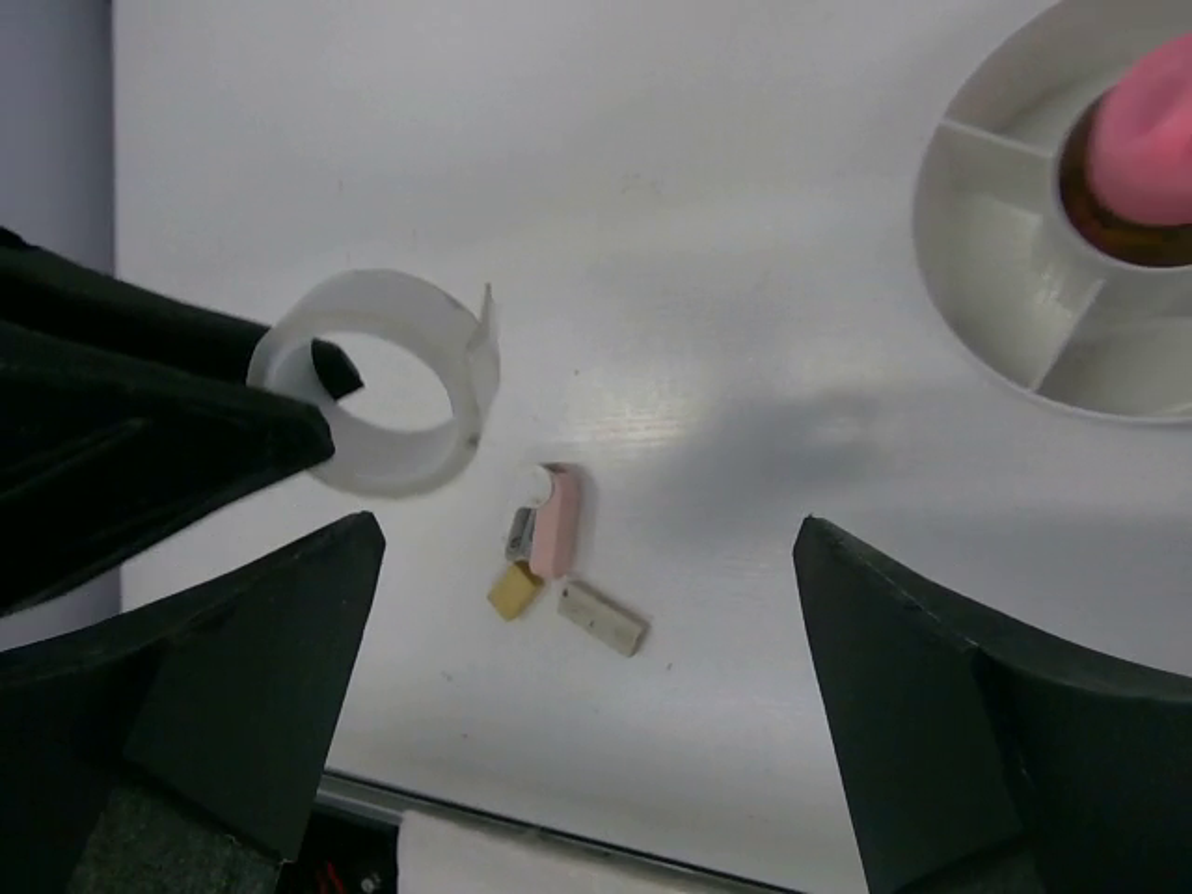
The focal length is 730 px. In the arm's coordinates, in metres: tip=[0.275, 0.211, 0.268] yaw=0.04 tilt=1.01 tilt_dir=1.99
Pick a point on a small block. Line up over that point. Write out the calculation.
Small block: at (619, 628)
Spot straight below the gripper: (858, 494)
Offset right in the image ≈ -0.132 m
Offset up in the image ≈ -0.081 m
Image right, in the arm's axes = (cos(yaw), sin(yaw)) = (cos(0.04), sin(0.04)) = (0.999, 0.040)
Image up, in the arm's axes = (-sin(yaw), cos(yaw)) = (-0.040, 0.999)
Move = offset right * image right + offset up * image up = -0.132 * (0.999, 0.040) + (-0.081) * (-0.040, 0.999) = (-0.129, -0.086) m
Target = tip + move = (0.275, 0.211) + (-0.129, -0.086) = (0.146, 0.125) m
Distance to move = sqrt((-0.129)^2 + (-0.086)^2) = 0.155 m
Already lined up (within 0.02 m)? 0.155 >= 0.02, so no
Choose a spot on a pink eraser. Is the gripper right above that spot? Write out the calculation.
Pink eraser: at (1140, 144)
Spot straight below the gripper: (858, 494)
Offset right in the image ≈ 0.104 m
Offset up in the image ≈ 0.097 m
Image right, in the arm's axes = (cos(yaw), sin(yaw)) = (cos(0.04), sin(0.04)) = (0.999, 0.040)
Image up, in the arm's axes = (-sin(yaw), cos(yaw)) = (-0.040, 0.999)
Move = offset right * image right + offset up * image up = 0.104 * (0.999, 0.040) + 0.097 * (-0.040, 0.999) = (0.100, 0.101) m
Target = tip + move = (0.275, 0.211) + (0.100, 0.101) = (0.375, 0.312) m
Distance to move = sqrt(0.100^2 + 0.101^2) = 0.142 m
Lined up (within 0.02 m)? 0.142 >= 0.02, so no
